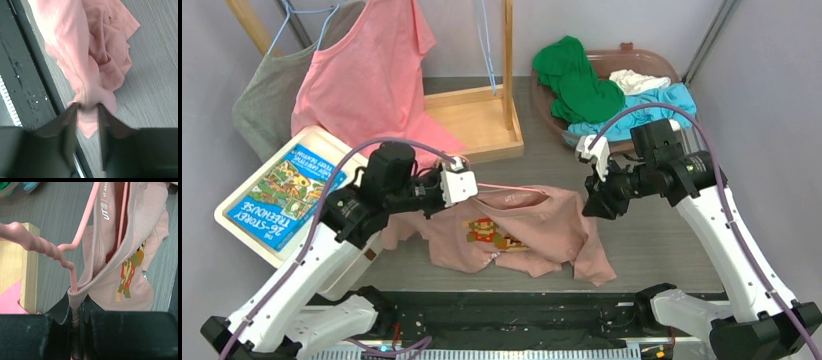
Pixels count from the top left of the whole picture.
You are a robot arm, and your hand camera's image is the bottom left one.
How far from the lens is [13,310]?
1.447 feet

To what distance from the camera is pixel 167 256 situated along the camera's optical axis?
345 millimetres

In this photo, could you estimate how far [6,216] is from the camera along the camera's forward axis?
1.619 ft

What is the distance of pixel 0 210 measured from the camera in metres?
0.504

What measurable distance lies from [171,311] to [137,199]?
0.873 feet

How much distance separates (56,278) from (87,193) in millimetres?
258

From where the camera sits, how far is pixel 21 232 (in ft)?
0.215

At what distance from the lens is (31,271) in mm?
409

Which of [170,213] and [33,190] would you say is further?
[33,190]

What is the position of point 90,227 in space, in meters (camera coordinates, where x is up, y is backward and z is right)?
(0.118, -0.398, 0.003)

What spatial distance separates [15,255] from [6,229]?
17.89 inches

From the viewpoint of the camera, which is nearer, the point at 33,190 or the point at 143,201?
the point at 143,201

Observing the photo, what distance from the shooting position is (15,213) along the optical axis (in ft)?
1.583

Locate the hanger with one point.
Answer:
[84, 223]

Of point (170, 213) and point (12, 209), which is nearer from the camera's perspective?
point (170, 213)

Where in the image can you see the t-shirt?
[135, 256]

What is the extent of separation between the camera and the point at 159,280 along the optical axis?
34.5 centimetres

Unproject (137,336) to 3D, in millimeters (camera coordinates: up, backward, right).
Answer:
(-14, -31, 10)

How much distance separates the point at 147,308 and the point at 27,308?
0.309 meters
